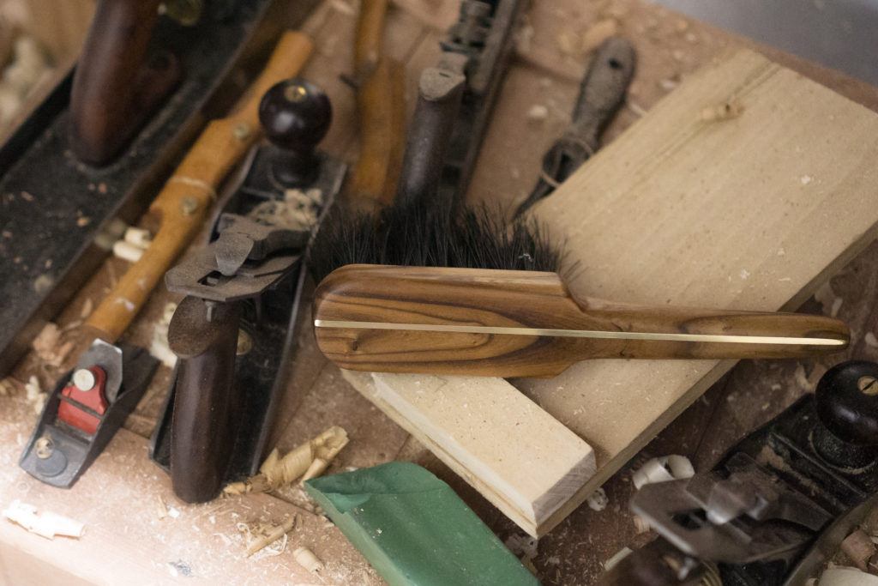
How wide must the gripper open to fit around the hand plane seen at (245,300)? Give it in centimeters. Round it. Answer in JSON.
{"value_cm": 7}
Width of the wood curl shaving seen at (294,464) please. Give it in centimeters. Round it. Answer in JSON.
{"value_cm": 2}
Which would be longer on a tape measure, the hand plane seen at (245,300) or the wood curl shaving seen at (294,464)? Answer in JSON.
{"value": "hand plane"}
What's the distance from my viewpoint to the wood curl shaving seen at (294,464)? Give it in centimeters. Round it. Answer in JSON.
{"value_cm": 67}
